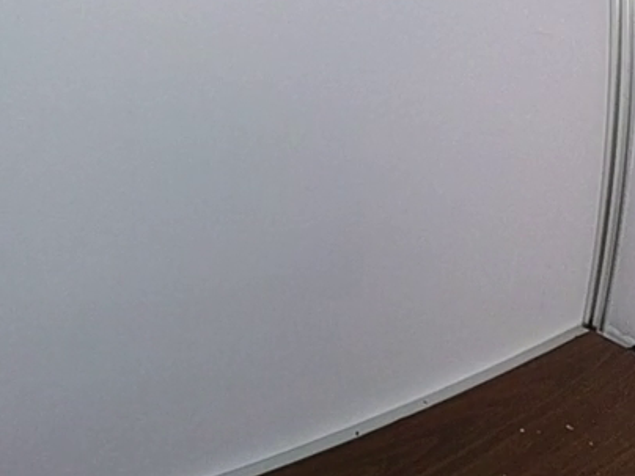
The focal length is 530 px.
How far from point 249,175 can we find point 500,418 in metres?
0.393

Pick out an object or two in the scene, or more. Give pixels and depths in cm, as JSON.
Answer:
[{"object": "back wall", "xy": [205, 179], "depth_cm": 44.7}, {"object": "corner post", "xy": [613, 118], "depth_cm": 67.5}]

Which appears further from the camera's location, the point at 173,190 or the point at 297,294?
the point at 297,294

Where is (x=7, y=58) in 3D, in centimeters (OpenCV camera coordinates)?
(-23.7, -14.2, 34.5)

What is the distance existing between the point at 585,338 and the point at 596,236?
0.516ft

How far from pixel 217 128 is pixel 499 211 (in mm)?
360

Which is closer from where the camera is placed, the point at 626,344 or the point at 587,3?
the point at 587,3

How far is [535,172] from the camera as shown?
0.634 m

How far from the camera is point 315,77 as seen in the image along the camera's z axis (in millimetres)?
470

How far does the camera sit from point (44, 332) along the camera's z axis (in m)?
0.408

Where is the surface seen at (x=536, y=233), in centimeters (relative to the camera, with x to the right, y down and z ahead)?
(29.1, -1.0, 66.4)

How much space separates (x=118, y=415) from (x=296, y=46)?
0.377 m

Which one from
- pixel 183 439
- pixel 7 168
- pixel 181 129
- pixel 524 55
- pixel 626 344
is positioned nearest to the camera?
pixel 7 168

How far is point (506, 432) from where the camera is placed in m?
0.539

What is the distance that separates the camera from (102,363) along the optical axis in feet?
1.439

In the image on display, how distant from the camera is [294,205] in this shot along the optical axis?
19.36 inches

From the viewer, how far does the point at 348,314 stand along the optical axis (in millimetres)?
551

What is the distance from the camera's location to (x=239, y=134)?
45.0 centimetres
